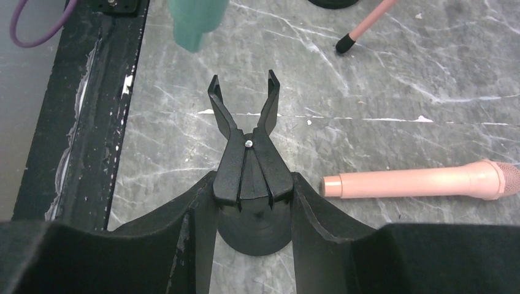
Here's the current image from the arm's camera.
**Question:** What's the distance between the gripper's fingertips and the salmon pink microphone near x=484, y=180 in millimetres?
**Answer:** 312 millimeters

